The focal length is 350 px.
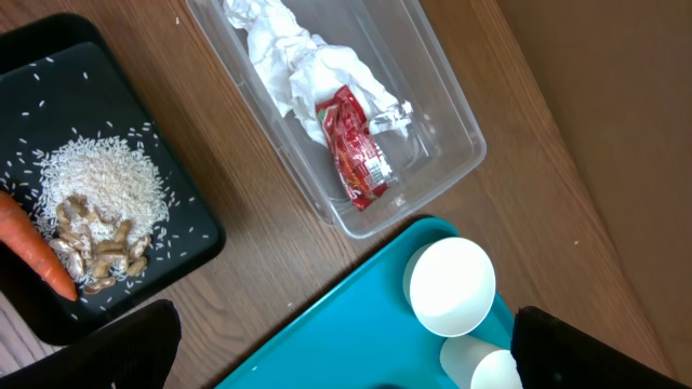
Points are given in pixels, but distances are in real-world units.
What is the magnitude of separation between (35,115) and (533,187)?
62.1 centimetres

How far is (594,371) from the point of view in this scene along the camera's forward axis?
66 mm

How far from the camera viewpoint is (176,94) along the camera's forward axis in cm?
38.5

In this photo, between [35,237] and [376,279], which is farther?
[376,279]

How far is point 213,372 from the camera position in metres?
0.392

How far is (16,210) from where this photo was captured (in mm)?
329

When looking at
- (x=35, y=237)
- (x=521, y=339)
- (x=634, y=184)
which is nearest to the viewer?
(x=521, y=339)

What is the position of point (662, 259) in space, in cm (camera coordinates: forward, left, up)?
(50.4, -45.7, -9.3)

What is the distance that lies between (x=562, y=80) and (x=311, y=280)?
44.3 cm

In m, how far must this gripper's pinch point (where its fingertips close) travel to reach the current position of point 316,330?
0.355

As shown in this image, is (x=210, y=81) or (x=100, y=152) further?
(x=210, y=81)

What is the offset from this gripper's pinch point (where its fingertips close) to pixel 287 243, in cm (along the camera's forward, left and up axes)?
(32.3, 7.0, -2.3)

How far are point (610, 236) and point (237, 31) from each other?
24.75 inches

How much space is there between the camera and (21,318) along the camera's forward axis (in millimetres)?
342

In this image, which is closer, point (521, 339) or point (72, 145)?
point (521, 339)

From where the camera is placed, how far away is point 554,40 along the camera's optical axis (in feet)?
1.549

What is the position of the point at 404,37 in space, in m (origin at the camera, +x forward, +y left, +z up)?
(0.397, -0.066, 0.180)

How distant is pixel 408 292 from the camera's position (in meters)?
0.424

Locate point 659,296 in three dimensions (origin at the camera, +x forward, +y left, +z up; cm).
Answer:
(54.4, -48.8, -15.8)

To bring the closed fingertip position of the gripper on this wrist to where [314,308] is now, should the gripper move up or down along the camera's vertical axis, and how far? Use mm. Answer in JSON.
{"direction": "down", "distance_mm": 100}

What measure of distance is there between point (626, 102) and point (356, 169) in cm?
34.9

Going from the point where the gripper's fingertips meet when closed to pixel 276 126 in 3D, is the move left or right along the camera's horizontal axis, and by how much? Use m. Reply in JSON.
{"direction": "left", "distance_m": 0.079}

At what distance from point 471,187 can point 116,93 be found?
448mm

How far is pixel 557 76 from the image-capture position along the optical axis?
496 mm

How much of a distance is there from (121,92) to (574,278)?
666mm

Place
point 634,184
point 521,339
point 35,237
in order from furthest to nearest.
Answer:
point 634,184, point 35,237, point 521,339

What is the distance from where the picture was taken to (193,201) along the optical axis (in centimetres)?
38.5
